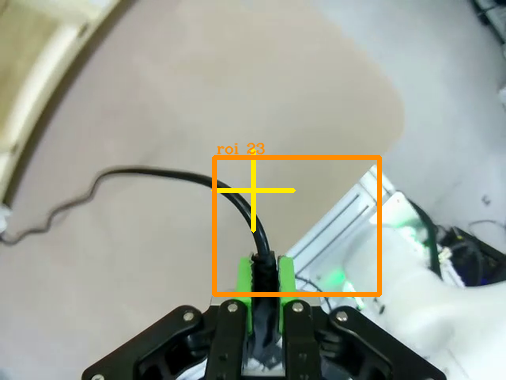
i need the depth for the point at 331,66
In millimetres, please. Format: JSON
{"value_mm": 337}
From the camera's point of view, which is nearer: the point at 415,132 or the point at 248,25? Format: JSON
{"value": "point at 248,25"}
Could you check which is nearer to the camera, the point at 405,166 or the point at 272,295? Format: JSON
{"value": "point at 272,295"}
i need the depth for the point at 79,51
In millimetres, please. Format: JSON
{"value_mm": 333}
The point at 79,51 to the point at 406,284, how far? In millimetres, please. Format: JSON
{"value_mm": 600}
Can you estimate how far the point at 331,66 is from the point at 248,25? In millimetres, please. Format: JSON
{"value_mm": 121}
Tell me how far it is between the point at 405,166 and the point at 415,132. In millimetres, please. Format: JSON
{"value_mm": 170}
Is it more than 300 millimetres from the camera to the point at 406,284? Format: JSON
{"value": true}
